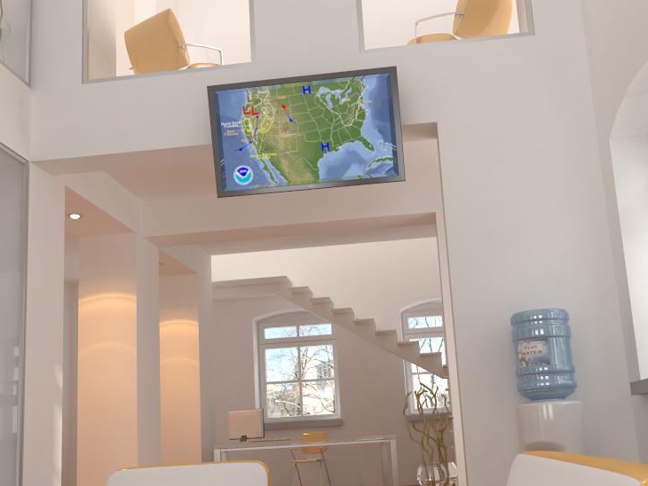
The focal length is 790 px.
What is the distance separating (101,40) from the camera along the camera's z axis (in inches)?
251

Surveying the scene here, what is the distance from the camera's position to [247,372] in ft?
39.5

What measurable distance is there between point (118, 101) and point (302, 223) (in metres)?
2.71

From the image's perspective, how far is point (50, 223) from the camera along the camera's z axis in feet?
21.1

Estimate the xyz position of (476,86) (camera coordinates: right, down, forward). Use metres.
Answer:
(1.12, -1.15, 5.84)

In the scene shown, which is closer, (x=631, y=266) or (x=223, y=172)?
(x=631, y=266)

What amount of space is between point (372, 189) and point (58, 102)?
11.0 ft

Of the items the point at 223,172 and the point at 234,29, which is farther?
the point at 234,29

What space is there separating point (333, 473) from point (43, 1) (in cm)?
773

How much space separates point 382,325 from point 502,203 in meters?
6.52

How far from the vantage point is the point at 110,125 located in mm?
6167

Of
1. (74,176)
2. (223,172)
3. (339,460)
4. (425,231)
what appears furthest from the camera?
(339,460)

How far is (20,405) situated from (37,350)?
473 millimetres

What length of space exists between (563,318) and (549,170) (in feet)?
3.89

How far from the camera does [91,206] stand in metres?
7.38

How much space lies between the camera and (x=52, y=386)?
620cm

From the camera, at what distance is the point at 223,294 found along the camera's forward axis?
38.4ft

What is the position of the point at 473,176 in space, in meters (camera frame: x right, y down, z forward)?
(1.08, -0.48, 5.68)

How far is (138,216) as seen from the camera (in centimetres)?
846

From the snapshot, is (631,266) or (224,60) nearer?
(631,266)

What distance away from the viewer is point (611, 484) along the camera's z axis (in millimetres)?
1775

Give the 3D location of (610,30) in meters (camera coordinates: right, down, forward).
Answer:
(1.84, -1.36, 5.09)

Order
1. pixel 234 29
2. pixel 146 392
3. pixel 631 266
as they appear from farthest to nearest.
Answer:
pixel 146 392
pixel 234 29
pixel 631 266
